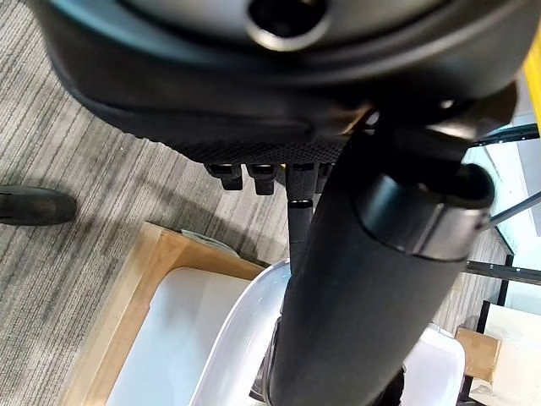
Which lies at the greater depth: point (87, 113) or point (311, 348)? -> point (87, 113)
Is the gap between the camera and point (250, 216) smaller than 0.3 m? -> no
Which of these is closer to the viewer: point (2, 90) or point (386, 235)? -> point (386, 235)
How far into the scene is point (77, 236), counting from the camera, in m? No need to be exact. Number only. -> 0.47
So how far away from us is point (297, 71) in this picture, in m? No need to be exact. Number only. -> 0.05
